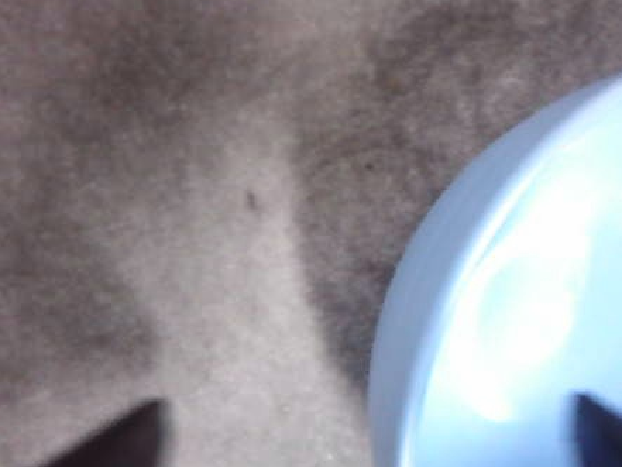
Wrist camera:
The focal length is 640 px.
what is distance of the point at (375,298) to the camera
15.5 cm
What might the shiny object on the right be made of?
Glazed ceramic or plastic
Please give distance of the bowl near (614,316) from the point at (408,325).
9.4 cm
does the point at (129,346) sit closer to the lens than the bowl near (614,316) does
Yes
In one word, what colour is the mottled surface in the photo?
Brown
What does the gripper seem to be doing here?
Reaching toward a dish
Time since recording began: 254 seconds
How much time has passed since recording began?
254 seconds
